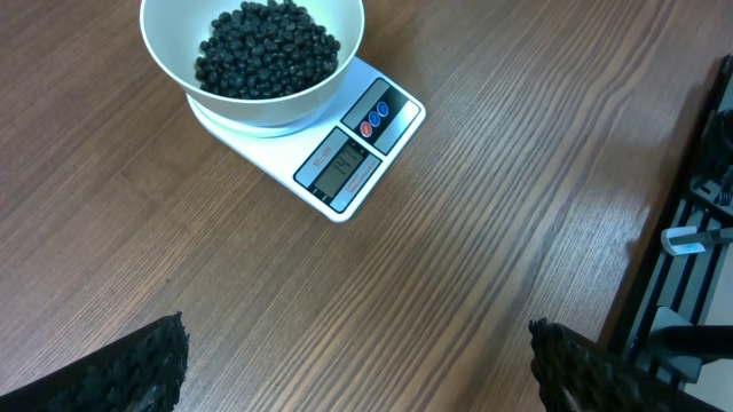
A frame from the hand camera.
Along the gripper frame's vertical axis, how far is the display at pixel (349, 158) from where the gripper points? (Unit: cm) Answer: down: 3.8
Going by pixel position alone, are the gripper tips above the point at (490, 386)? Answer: yes
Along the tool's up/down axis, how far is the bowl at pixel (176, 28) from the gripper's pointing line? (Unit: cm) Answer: up: 7.2
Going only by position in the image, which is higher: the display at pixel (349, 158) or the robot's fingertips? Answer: the display at pixel (349, 158)
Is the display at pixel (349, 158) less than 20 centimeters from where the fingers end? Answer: no
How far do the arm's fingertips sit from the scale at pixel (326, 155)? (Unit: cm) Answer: 26.0
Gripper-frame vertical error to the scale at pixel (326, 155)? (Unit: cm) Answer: down: 3.4
